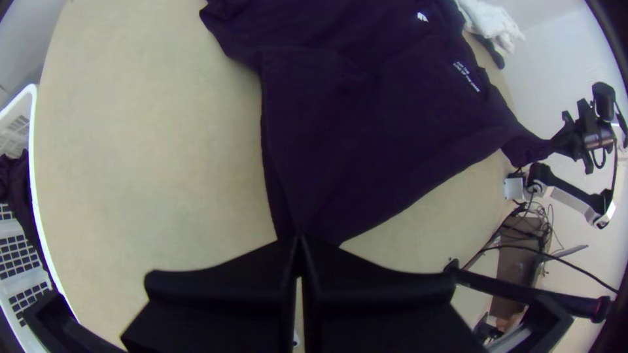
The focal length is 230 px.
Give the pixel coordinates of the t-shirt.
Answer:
(373, 124)

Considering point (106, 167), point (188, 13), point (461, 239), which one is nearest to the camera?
point (106, 167)

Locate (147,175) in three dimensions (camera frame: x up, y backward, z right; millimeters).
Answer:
(6, -206, -164)

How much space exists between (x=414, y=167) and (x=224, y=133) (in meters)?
0.222

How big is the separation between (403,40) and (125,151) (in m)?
0.405

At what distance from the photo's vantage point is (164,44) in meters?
0.213

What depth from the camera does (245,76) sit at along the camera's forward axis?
0.791ft

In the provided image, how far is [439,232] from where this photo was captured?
31.5 centimetres

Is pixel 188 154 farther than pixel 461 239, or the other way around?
pixel 461 239

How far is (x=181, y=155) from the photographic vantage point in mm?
218

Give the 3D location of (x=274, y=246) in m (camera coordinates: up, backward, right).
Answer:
(-0.025, -0.083, -0.009)

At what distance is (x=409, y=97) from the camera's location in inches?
10.56

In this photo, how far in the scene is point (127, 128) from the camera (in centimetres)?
20.0

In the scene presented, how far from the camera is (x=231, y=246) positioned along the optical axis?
0.750 ft

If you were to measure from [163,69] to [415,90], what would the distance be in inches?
13.06

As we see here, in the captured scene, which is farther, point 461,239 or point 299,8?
point 461,239

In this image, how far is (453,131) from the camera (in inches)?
10.44

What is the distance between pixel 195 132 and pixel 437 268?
41.6 cm
